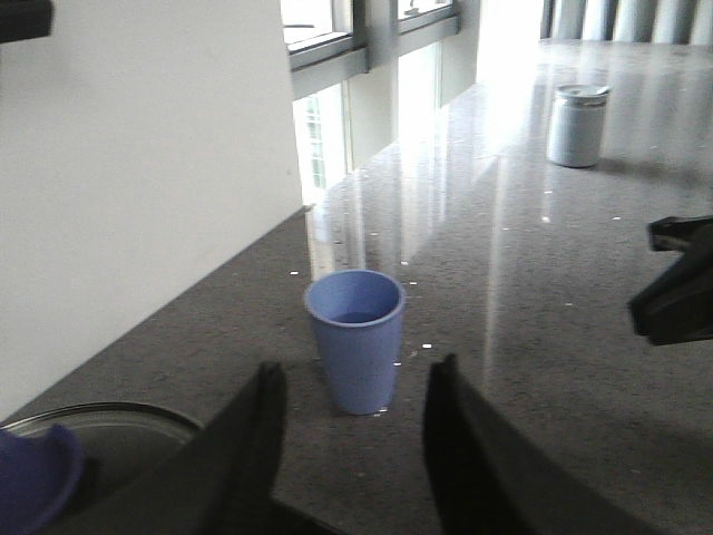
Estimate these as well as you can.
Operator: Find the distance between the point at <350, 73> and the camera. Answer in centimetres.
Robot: The depth is 165.3 cm.
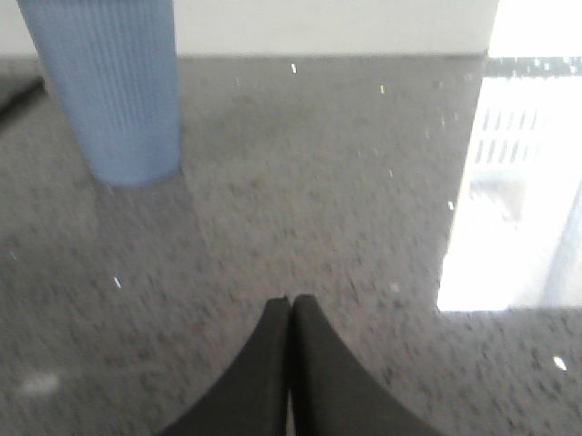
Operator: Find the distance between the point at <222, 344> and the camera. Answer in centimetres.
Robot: The depth is 17.8 cm.
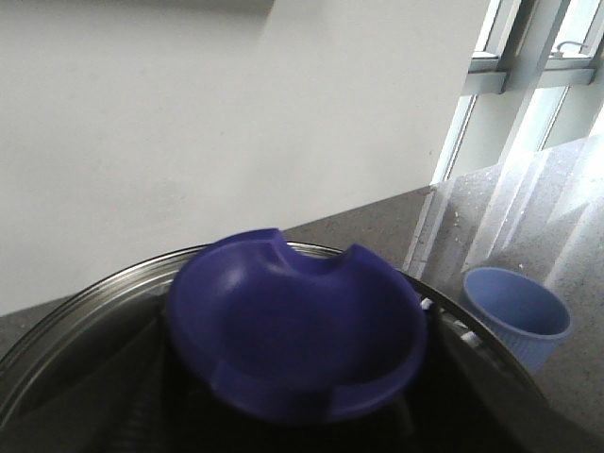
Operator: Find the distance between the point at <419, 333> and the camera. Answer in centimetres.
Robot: The depth is 10.5 cm.
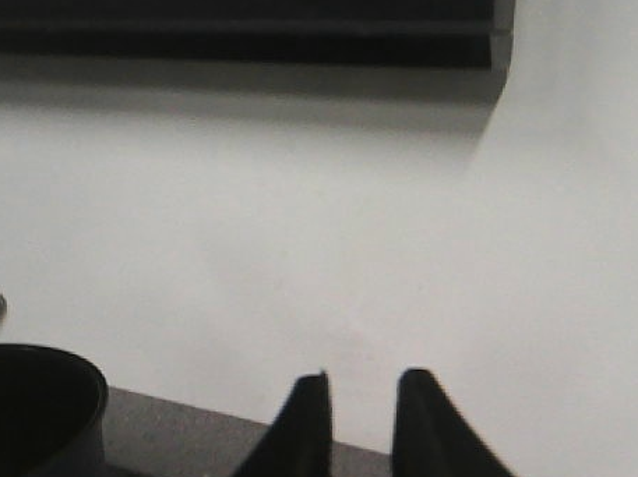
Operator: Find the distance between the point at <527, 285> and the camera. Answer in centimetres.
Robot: The depth is 47.1 cm.
